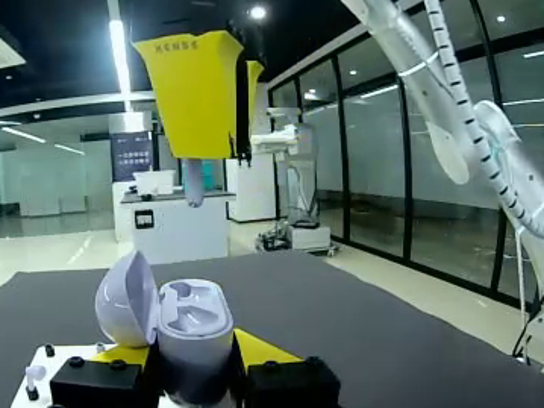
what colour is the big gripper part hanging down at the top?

bright yellow

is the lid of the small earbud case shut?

no, the lid is flipped open.

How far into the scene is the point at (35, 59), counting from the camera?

Its depth is about 2.80 m.

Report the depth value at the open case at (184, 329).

I'd estimate 0.10 m.

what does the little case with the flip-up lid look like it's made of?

it looks like it's made of smooth, glossy plastic.

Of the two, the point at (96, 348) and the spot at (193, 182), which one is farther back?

I think the point at (96, 348).

